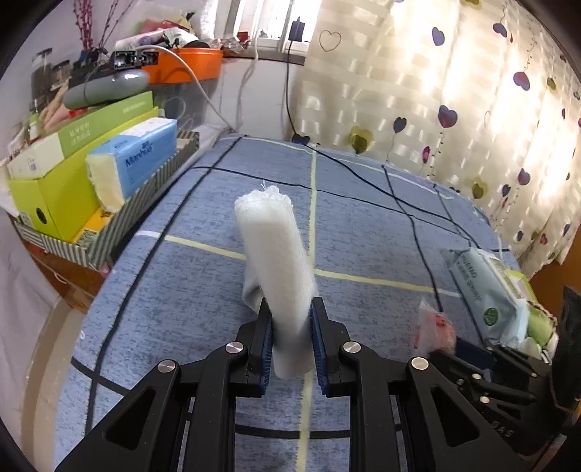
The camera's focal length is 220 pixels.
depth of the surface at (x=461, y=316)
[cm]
Close to 21.5 centimetres.

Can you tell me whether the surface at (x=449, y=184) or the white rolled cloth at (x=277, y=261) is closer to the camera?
The white rolled cloth at (x=277, y=261) is closer.

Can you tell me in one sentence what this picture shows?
A black gripper holds a rolled white cloth over a blue checked tabletop, with boxes and packets around the edges.

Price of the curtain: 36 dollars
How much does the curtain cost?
36 dollars

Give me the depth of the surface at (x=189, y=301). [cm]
Looks like 16.9 centimetres.

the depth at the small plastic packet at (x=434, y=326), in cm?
The depth is 15.1 centimetres.

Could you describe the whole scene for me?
A black robotic gripper is holding a white rolled cloth above a table covered in a blue surface with yellow and black lines. On the left, a tray holds green and blue boxes, with an orange container behind it. A pale curtain decorated with hearts hangs at the back right, and some packets and another black device sit on the right side.

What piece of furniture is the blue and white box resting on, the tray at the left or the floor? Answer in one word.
Tray

